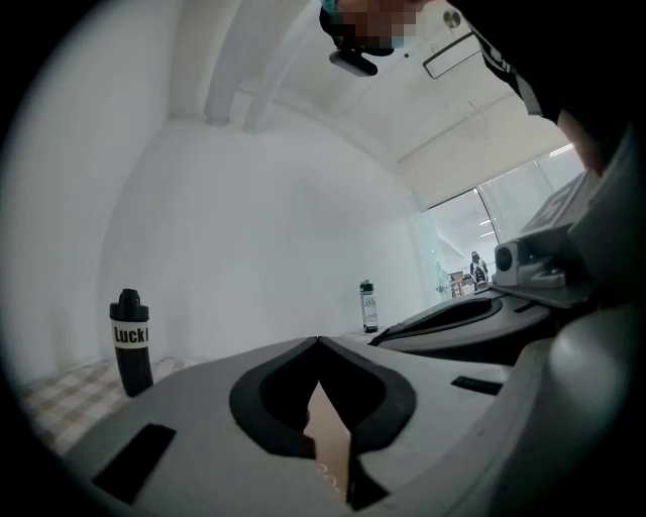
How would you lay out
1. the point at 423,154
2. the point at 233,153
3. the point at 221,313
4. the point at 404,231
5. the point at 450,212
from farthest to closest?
the point at 450,212 > the point at 423,154 > the point at 404,231 > the point at 233,153 > the point at 221,313

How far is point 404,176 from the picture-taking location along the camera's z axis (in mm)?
2228

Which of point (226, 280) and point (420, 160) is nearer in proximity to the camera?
point (226, 280)

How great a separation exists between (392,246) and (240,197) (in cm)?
110.6

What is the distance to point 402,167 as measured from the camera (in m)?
2.207

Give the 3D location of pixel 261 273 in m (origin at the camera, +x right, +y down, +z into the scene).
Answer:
(-0.234, 0.061, 0.565)

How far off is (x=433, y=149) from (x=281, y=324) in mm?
3029

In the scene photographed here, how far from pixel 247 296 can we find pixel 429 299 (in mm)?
1686

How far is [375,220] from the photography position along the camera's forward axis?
1136mm

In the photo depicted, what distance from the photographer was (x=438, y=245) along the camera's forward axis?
203.9 centimetres

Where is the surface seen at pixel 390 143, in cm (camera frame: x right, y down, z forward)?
(106.0, -178.4, 194.1)

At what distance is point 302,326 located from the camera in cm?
59.8

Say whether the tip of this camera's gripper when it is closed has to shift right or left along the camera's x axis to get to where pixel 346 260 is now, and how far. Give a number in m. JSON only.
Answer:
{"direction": "right", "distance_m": 0.128}

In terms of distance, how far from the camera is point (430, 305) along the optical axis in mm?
1385

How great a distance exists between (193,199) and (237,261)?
1.022ft

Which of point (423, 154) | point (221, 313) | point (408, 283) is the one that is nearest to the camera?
point (221, 313)

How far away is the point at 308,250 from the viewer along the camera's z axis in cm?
71.4

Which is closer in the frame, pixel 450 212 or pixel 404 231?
pixel 404 231

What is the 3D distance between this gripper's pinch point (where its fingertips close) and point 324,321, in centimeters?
60.1

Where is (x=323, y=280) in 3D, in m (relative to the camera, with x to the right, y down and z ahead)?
(0.005, 0.108, 0.718)

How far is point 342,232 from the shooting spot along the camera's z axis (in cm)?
87.9

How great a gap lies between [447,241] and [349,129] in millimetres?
2945

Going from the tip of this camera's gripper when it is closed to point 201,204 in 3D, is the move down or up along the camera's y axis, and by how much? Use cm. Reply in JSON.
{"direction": "up", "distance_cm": 26.1}

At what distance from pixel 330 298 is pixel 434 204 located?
244.5cm

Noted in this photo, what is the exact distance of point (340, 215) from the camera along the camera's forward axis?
2.989 ft

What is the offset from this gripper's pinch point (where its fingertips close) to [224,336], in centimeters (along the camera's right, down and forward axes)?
(-33.9, 21.5, 31.9)

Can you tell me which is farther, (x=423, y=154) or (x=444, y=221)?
(x=444, y=221)
